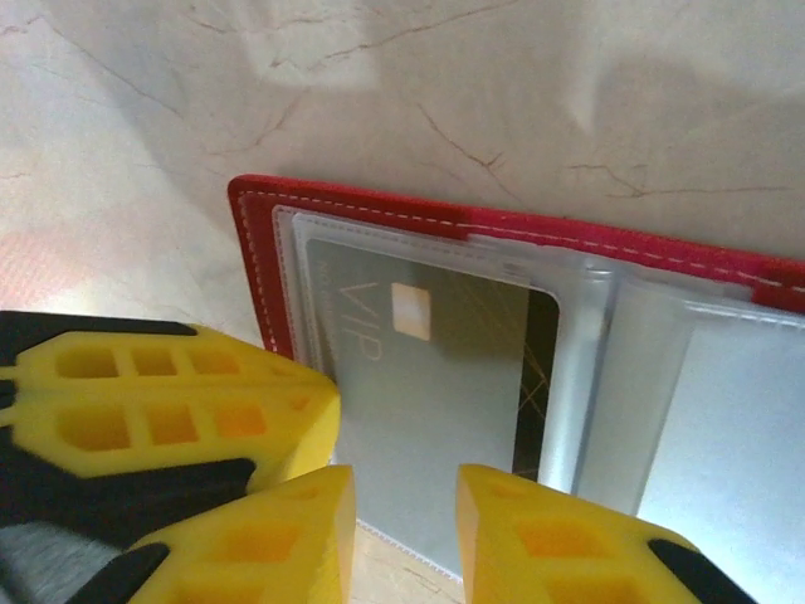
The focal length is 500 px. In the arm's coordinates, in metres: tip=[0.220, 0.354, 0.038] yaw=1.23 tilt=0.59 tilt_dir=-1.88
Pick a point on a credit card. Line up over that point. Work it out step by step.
Credit card: pixel (428, 378)
Where the gripper would land: (446, 440)
Offset right in the picture ≈ -0.004 m
Offset up in the picture ≈ 0.014 m
Picture right, in the arm's axes = (cos(yaw), sin(yaw)) = (cos(1.23), sin(1.23)) = (0.334, 0.942)
Picture up, in the arm's axes = (-sin(yaw), cos(yaw)) = (-0.942, 0.334)
Move = offset right × picture right + offset up × picture up = -0.004 × (0.334, 0.942) + 0.014 × (-0.942, 0.334) = (-0.015, 0.001) m
New position = tip + move = (0.220, 0.354) + (-0.015, 0.001) = (0.205, 0.355) m
Distance to move = √((-0.015)² + 0.001²) = 0.015 m
Lined up already (within 0.02 m)? 0.015 < 0.02, so yes
